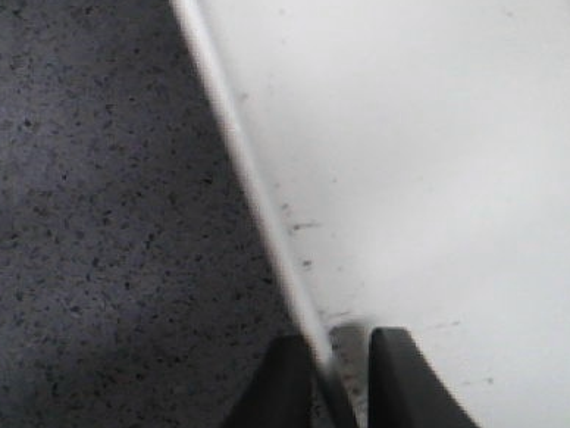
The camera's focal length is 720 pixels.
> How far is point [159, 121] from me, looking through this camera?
0.246 m
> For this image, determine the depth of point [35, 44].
0.244 m
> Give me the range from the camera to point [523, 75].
0.149 m
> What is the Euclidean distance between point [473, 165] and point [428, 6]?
0.033 m
